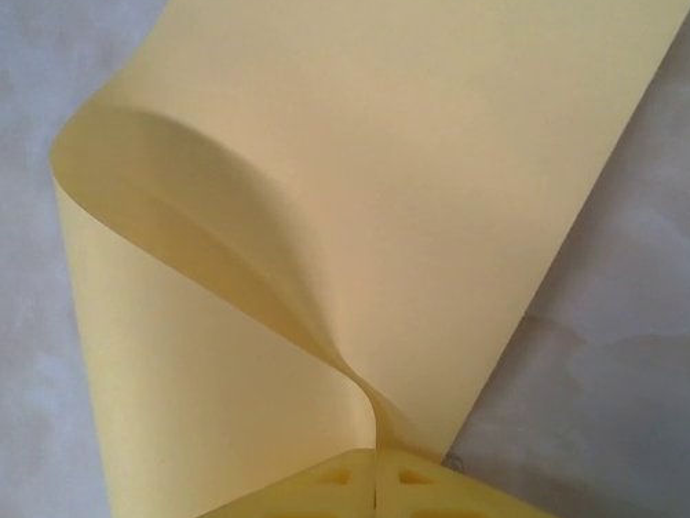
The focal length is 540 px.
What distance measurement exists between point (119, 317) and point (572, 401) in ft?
0.293

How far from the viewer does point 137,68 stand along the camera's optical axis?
4.62 inches

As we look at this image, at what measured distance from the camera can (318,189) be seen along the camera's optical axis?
9.9 centimetres

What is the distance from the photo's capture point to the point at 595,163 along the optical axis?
82 mm

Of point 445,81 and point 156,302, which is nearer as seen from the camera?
point 445,81

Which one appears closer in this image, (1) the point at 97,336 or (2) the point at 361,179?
(2) the point at 361,179

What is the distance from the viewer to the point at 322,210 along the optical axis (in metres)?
0.098

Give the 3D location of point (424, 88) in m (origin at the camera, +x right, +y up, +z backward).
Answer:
(0.014, 0.029, -0.091)

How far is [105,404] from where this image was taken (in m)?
0.116

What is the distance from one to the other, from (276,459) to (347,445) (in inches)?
0.60

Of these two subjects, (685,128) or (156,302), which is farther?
(156,302)

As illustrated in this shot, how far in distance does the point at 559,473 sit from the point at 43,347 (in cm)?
11.4

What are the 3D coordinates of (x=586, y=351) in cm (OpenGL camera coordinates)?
(3.8, -1.5, -8.2)

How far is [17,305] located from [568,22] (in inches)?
5.17

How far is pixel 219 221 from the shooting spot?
10.8 centimetres

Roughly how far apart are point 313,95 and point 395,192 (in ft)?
0.079

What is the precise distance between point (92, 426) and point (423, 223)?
0.086 metres

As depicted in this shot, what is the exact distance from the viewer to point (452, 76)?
89 millimetres

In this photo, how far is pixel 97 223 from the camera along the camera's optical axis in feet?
0.391

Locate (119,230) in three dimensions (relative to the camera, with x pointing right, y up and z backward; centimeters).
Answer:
(-4.7, 0.6, -11.7)

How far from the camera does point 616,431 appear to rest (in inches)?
3.15
